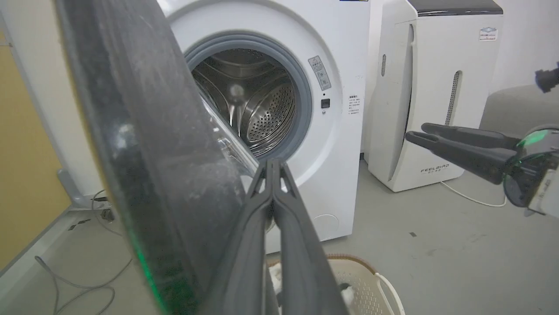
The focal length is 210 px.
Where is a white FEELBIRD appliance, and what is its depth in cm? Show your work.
Location: (428, 87)
Edges: (375, 86), (485, 102)
Size in the image = √((485 - 375)² + (102 - 86)²) = 111 px
True size ≈ 41.6 cm
Depth = focal length · true size / size in the image = 210 · 41.6 / 111 = 78.7 cm
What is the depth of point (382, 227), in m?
0.770
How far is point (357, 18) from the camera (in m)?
0.453
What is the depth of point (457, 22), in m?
0.656
